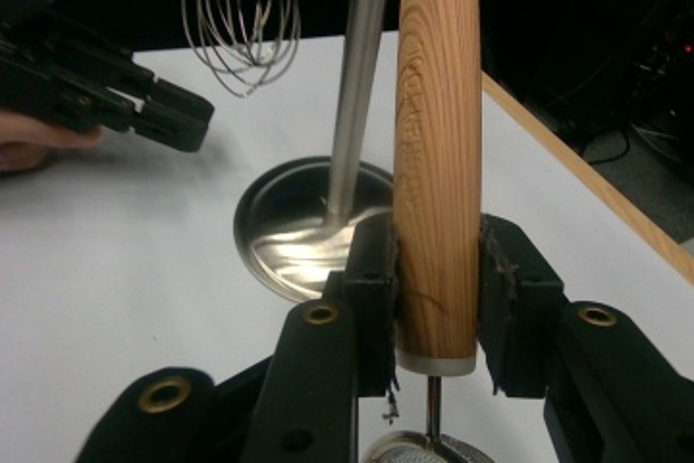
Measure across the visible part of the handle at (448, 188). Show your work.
Actual size ≈ 2.0 cm
Edge pixels: (394, 188), (480, 188)
Size in pixels = 480 − 394 = 86 px
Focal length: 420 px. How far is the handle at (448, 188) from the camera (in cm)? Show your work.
Depth = focal length × actual size / size in pixels = 420 × 2.0 / 86 = 9.8 cm
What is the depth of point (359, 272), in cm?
7.9
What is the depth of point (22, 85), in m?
0.221
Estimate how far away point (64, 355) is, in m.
0.224
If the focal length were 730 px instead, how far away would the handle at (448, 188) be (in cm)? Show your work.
Depth = focal length × actual size / size in pixels = 730 × 2.0 / 86 = 17.0 cm
